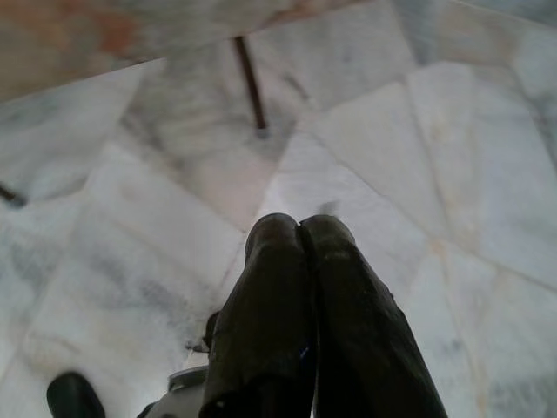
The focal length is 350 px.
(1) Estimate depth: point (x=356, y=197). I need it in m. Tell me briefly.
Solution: The z-distance from the camera to point (x=356, y=197) is 0.684 m.
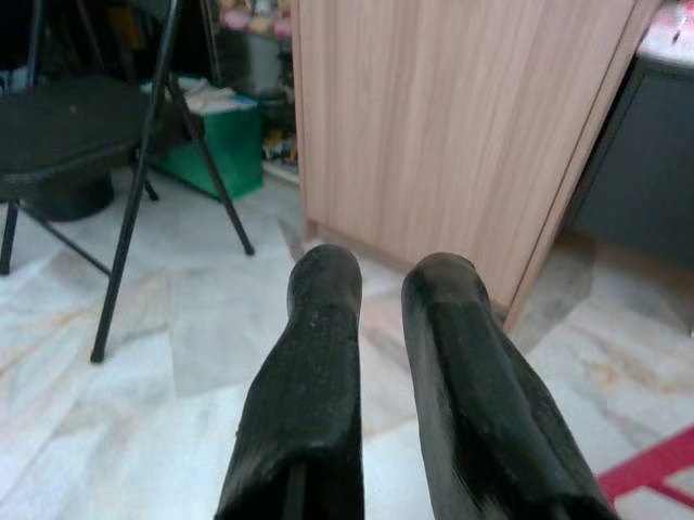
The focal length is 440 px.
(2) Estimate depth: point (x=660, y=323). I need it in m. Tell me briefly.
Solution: The z-distance from the camera to point (x=660, y=323) is 1.003 m.
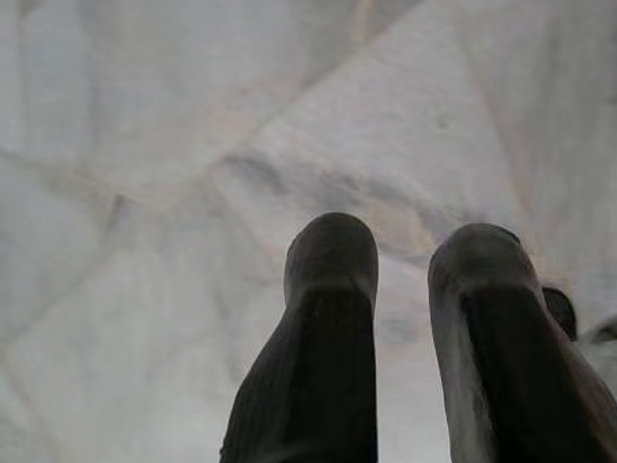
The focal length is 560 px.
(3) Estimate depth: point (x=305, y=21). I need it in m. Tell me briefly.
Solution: The z-distance from the camera to point (x=305, y=21) is 0.660 m.
